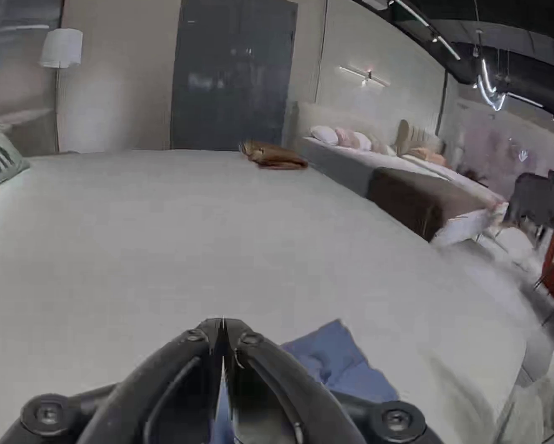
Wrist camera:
**From the camera's point of view, is the surface at (x=280, y=118) or the surface at (x=223, y=186) farther away?**
surface at (x=280, y=118)

**Estimate the camera's range to the surface at (x=347, y=271). (in feet) Digits only.**
1.5

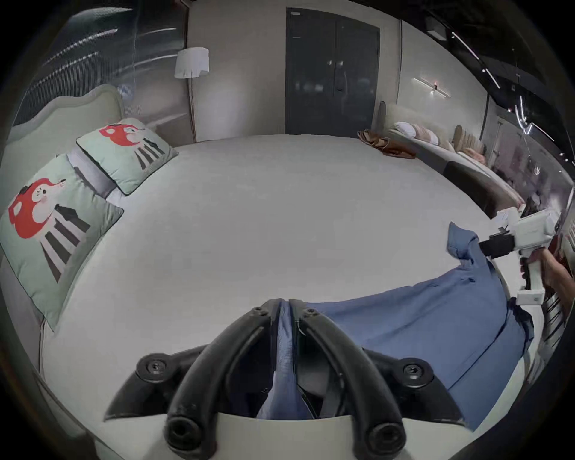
**From the camera's point of view, is the surface at (x=175, y=122) or the surface at (x=196, y=342) farther away?**
surface at (x=175, y=122)

**Estimate the camera's range to the surface at (x=328, y=86). (in feet) Digits only.**
6.2

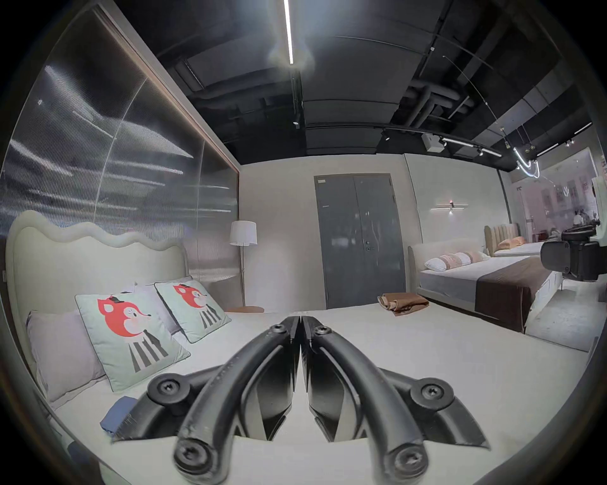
**From the camera's point of view, is the surface at (x=188, y=248) or the surface at (x=340, y=248) farther away?**
surface at (x=340, y=248)

**Estimate the camera's range to the surface at (x=404, y=117). (in feet) Digits only.**
9.2

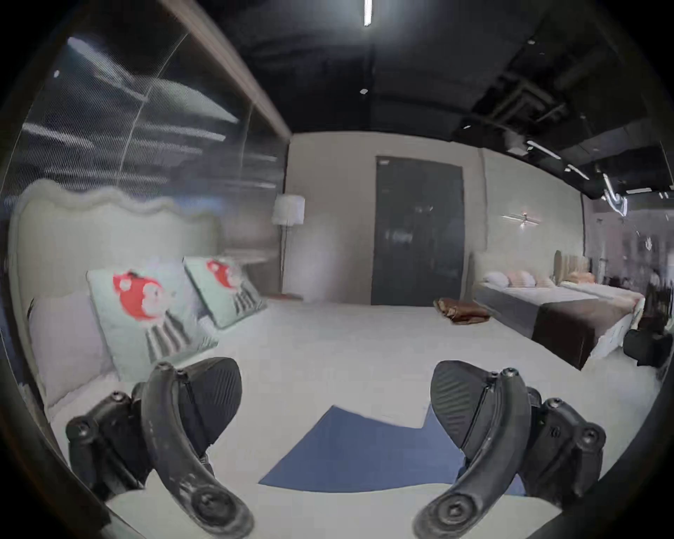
**From the camera's point of view, is the surface at (x=462, y=189) or the surface at (x=171, y=203) farther away?**
surface at (x=462, y=189)

**Estimate the camera's range to the surface at (x=302, y=148). (in feet) Digits only.**
9.3

